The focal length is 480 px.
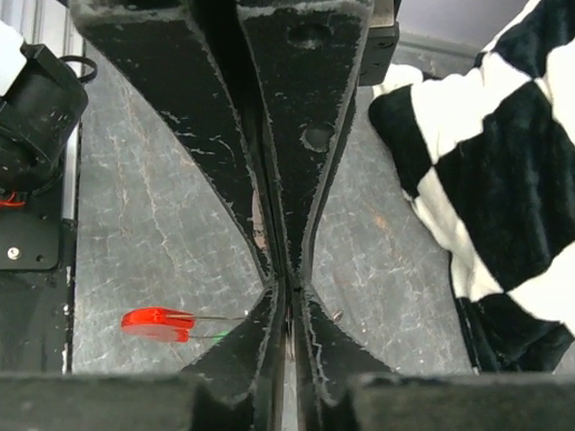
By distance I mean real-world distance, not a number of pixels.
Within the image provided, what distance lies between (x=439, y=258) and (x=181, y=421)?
0.589 meters

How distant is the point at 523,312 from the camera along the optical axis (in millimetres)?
505

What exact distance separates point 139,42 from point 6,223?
408mm

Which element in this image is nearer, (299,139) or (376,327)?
(299,139)

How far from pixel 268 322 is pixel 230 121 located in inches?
1.80

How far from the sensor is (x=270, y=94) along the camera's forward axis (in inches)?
3.91

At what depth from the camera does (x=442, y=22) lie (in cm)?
76.8

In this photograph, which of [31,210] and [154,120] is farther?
[154,120]

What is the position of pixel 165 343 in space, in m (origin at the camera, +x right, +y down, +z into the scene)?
(-0.113, 0.119, 0.442)

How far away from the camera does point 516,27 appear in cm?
55.5

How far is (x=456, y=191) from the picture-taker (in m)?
0.505

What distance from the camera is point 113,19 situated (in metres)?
0.080

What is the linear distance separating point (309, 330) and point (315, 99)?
48 millimetres

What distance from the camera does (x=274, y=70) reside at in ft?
0.301

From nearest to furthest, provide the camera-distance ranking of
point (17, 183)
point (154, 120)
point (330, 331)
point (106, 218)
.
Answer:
point (330, 331), point (17, 183), point (106, 218), point (154, 120)

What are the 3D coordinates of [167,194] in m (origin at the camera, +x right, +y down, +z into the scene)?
(-0.123, -0.021, 0.496)

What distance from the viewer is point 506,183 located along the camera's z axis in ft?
1.564

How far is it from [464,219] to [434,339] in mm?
144

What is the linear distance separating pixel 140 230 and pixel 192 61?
0.406m

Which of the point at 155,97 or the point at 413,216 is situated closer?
the point at 155,97

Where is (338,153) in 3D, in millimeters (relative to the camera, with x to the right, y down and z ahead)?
(14, -16, 128)

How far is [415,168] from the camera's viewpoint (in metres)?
0.552

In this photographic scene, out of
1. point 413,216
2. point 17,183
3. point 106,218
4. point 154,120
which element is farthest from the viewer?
point 413,216
